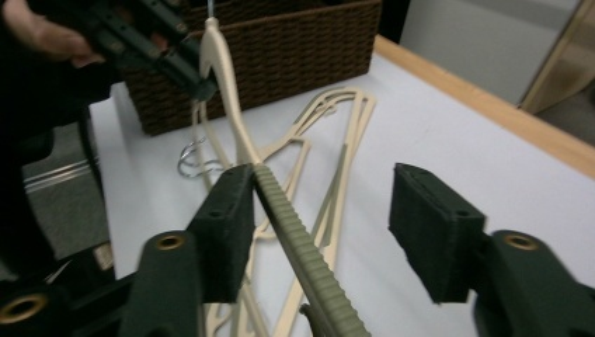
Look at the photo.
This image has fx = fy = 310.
depth to the surface at 89,202 (inches) = 46.9
estimated depth of the surface at 453,142 (inches) = 15.7
distance from camera to the surface at 225,239 (inches) = 2.9
measured depth of the surface at 465,122 (inches) = 16.8
the surface at 97,313/the surface at 56,267 closer to camera = surface at 97,313
straight-line distance the surface at 465,122 to the surface at 453,142 (inches) = 2.0
the surface at 108,132 distance from viewpoint (inches) = 16.8
